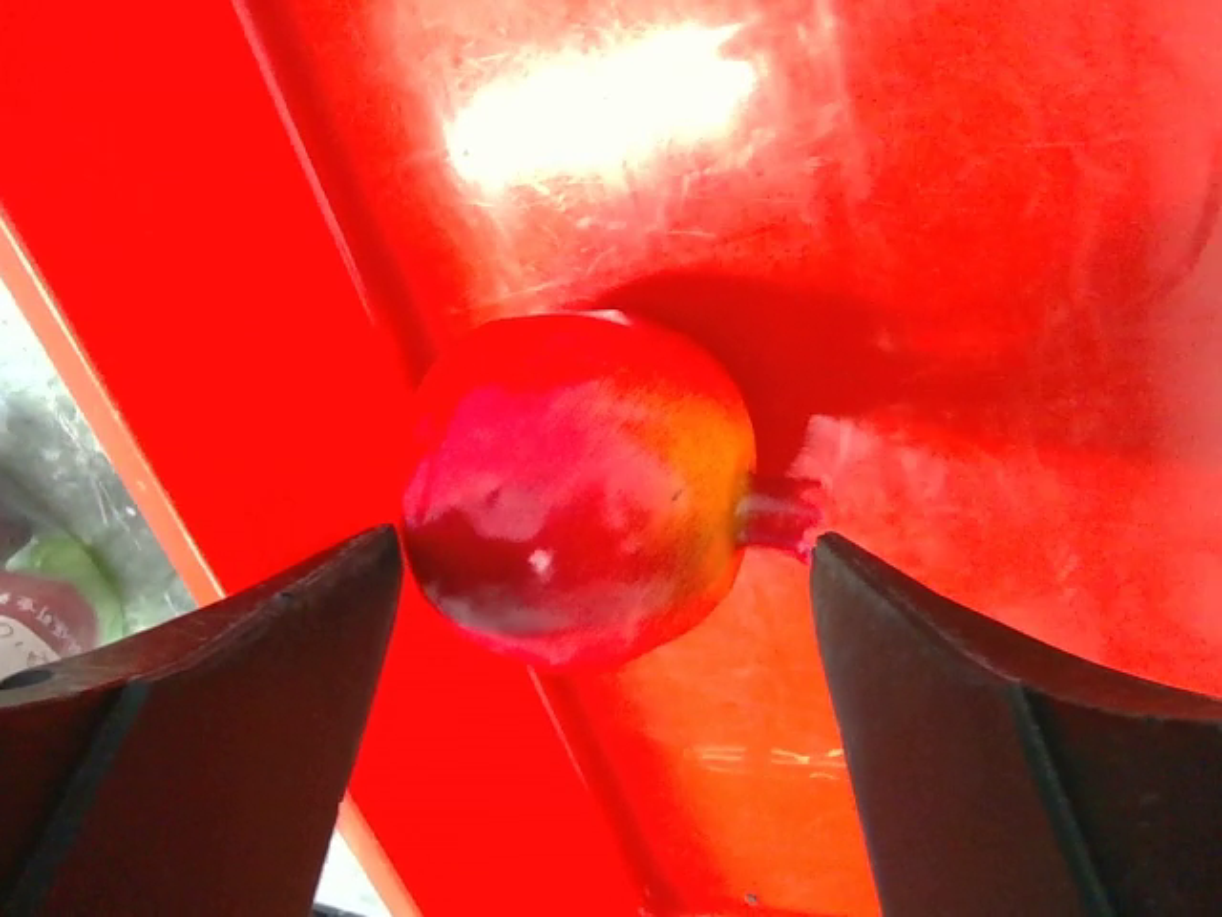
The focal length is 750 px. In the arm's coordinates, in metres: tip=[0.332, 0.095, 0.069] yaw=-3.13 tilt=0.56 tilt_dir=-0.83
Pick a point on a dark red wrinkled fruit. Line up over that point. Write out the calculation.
Dark red wrinkled fruit: at (583, 459)
Going straight down, the gripper lands at: (599, 547)
Gap right in the picture ≈ 0.001 m
Gap up in the picture ≈ 0.024 m
Picture right, in the arm's axes = (cos(yaw), sin(yaw)) = (cos(-3.13), sin(-3.13)) = (-1.000, -0.012)
Picture up, in the arm's axes = (-sin(yaw), cos(yaw)) = (0.012, -1.000)
Move = gap right × picture right + gap up × picture up = 0.001 × (-1.000, -0.012) + 0.024 × (0.012, -1.000) = (-0.001, -0.024) m
New position = tip + move = (0.332, 0.095) + (-0.001, -0.024) = (0.331, 0.071) m
Length of the move = √((-0.001)² + (-0.024)²) = 0.024 m
Lined up before the move (within 0.02 m)? 0.024 ≥ 0.02, so no
